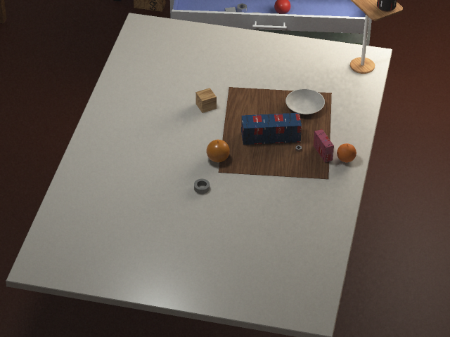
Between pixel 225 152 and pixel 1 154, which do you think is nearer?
pixel 225 152

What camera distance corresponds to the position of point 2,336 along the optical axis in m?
4.661

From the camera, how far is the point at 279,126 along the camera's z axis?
4.453m

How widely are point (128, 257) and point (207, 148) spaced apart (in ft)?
1.683

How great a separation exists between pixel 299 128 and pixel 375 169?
3.005 ft

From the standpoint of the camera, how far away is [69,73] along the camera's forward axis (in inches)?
225.73

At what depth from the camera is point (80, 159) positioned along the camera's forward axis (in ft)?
14.575

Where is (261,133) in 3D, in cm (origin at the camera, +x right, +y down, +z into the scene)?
(12.5, -11.8, 446.8)

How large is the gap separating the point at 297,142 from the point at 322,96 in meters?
0.235

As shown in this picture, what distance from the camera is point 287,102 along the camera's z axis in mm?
4623

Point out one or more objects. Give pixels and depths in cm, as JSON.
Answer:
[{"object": "bowl", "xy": [305, 101], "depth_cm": 465.9}]

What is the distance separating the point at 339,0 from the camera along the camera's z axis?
546.2cm

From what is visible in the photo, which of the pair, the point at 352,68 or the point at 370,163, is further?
the point at 370,163

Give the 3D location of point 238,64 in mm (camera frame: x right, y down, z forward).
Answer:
(50, -380, 4818)

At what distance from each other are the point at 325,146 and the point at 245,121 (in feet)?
0.951

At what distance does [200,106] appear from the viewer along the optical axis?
4.618 metres

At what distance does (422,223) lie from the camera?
16.667 feet

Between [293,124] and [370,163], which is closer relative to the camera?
[293,124]
